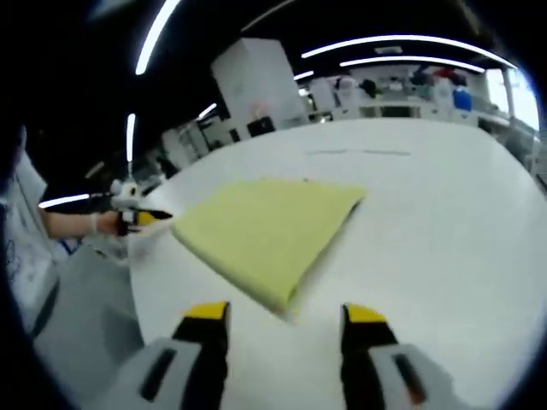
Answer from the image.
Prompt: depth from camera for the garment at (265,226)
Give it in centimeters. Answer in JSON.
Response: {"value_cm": 26}

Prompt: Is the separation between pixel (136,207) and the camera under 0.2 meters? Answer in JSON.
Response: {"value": false}

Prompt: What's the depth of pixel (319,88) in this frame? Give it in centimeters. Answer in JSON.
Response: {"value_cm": 193}

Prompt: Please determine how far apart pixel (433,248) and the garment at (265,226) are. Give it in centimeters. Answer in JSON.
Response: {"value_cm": 22}

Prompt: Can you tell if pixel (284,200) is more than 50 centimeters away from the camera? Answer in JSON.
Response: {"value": false}

